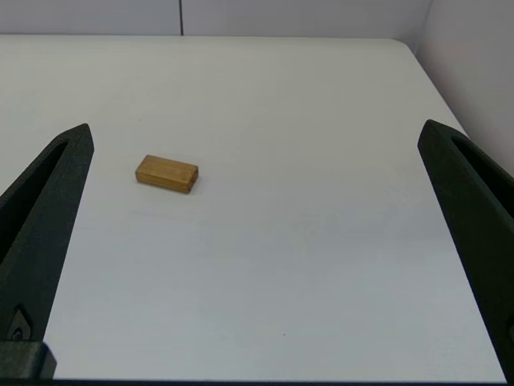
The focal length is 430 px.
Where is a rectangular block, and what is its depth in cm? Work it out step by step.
Pixel: (165, 173)
Edges: (139, 166), (195, 180)
Apparent size = √((195 - 139)² + (180 - 166)²) = 58 px
Real size ≈ 5.8 cm
Distance = focal length · real size / apparent size = 430 · 5.8 / 58 = 43.0 cm
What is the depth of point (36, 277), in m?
0.084
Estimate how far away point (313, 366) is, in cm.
27.5
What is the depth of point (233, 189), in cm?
40.6
